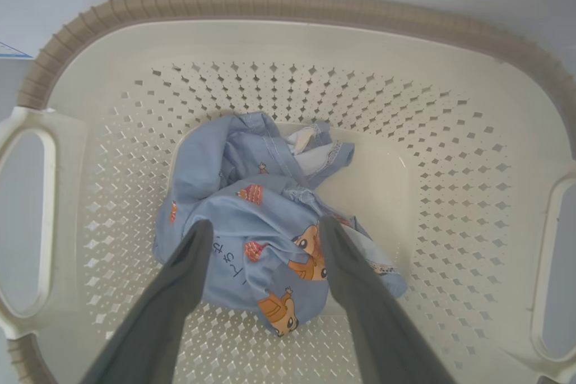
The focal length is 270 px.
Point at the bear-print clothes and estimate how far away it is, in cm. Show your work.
Position in the image: (230, 205)
Opposite edges: (223, 116), (300, 324)
Size in the image = sqrt((300 - 223)^2 + (324 - 116)^2) = 222 px
Physical size ≈ 19.1 cm
Depth = focal length * physical size / size in the image = 270 * 19.1 / 222 = 23.2 cm
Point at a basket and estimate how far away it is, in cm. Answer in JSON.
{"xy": [307, 8], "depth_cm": 12.8}
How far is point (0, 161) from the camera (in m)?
0.123
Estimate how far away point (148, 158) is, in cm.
23.2
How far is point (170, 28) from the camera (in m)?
0.140
